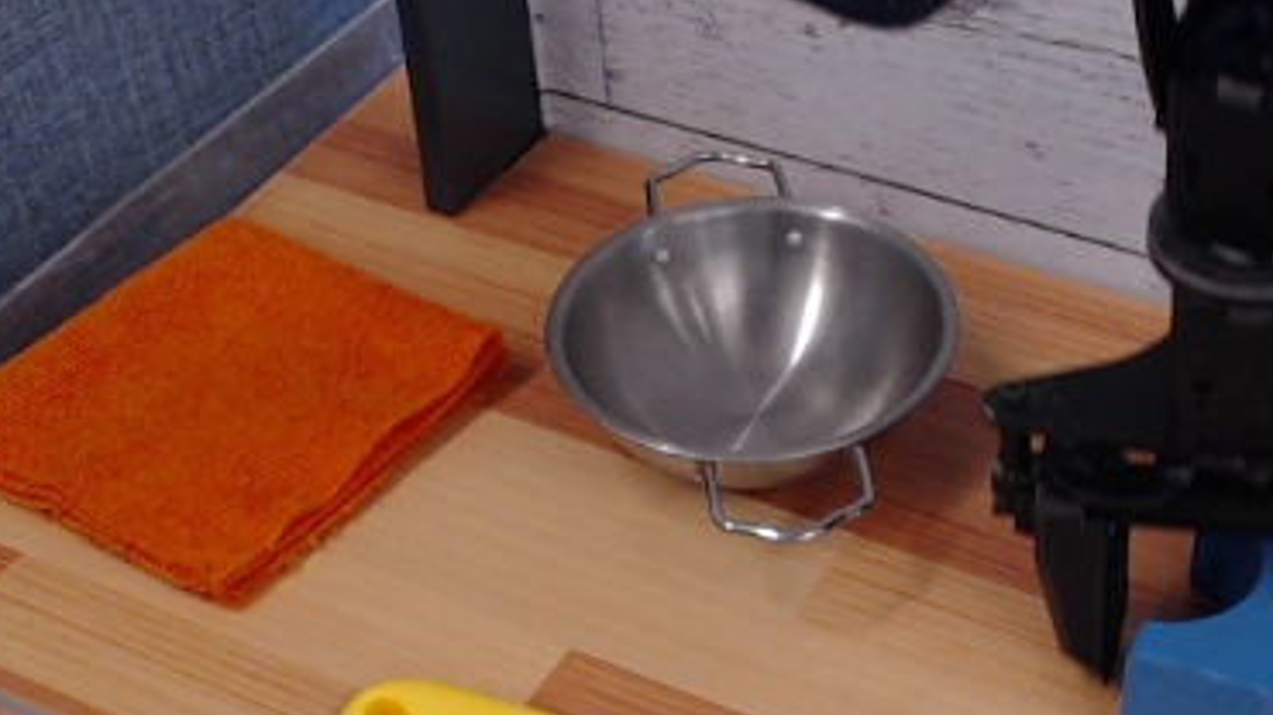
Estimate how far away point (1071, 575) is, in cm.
42.7
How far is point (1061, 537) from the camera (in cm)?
42.1
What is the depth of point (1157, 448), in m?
0.404
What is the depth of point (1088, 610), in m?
0.434
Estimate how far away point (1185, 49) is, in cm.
35.6
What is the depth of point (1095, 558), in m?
0.423
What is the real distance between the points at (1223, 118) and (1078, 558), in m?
0.104
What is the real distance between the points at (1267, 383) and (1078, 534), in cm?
5.3
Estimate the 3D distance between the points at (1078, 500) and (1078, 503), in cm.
0.1
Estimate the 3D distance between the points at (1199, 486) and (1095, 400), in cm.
2.8
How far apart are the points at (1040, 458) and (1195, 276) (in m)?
0.073
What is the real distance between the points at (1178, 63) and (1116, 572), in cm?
12.5
